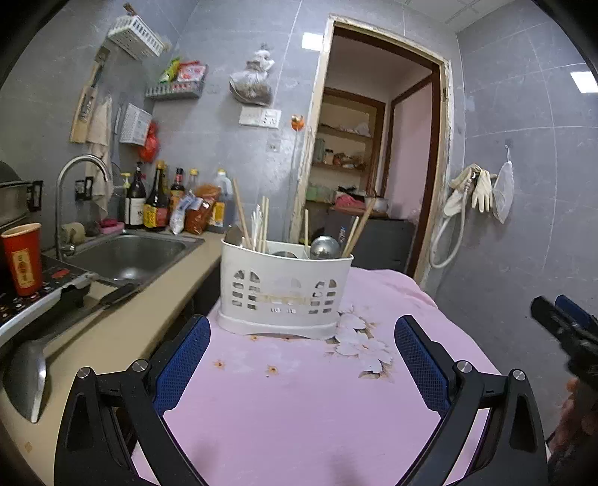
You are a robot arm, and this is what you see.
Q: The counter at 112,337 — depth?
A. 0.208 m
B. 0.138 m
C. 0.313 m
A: A
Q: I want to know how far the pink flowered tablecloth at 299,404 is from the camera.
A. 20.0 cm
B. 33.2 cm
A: A
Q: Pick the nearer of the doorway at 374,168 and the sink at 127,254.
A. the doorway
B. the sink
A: B
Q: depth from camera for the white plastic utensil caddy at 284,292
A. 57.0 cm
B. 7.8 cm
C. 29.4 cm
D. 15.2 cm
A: C
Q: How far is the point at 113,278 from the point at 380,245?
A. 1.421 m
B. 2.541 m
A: A
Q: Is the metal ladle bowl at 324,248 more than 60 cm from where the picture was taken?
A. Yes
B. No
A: B
